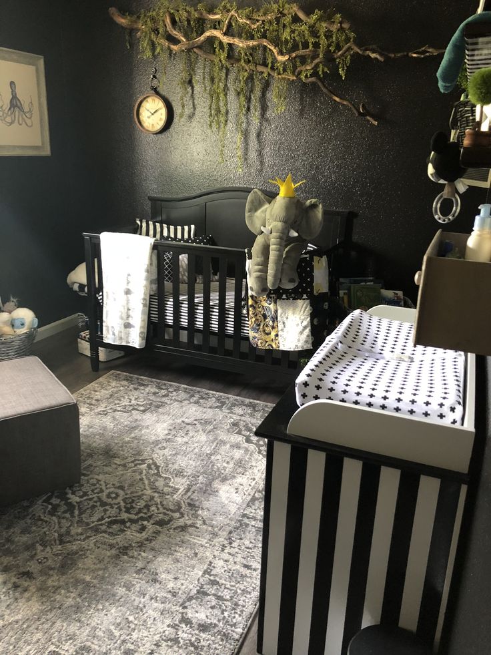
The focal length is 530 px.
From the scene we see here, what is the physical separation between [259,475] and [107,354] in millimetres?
1593

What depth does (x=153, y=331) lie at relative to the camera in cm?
326

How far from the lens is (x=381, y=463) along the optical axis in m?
1.12

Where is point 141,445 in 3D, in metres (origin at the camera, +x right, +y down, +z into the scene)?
(-0.49, 0.55, 2.46)

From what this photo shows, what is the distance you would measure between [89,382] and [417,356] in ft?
7.43

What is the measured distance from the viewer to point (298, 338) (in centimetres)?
280

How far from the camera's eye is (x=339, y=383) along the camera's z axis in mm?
1215

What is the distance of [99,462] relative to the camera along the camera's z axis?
2312 mm

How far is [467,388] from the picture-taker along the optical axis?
1.21 metres

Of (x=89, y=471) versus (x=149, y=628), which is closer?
(x=149, y=628)

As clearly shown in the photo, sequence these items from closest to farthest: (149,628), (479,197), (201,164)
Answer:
(149,628) → (479,197) → (201,164)

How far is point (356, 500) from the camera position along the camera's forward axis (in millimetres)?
1186

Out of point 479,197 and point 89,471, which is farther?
point 479,197

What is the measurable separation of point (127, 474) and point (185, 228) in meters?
1.99

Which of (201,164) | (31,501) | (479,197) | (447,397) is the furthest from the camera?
(201,164)

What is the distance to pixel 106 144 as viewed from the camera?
3934 mm

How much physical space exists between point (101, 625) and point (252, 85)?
3079mm

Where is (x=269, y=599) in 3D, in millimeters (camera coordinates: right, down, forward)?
(62, 694, 1341)

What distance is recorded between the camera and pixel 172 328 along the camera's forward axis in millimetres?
3209

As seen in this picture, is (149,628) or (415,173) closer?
(149,628)

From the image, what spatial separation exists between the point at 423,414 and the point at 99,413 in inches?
79.2

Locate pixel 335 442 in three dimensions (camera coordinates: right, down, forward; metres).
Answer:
(0.20, 0.26, 1.18)

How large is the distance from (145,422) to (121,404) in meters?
0.26
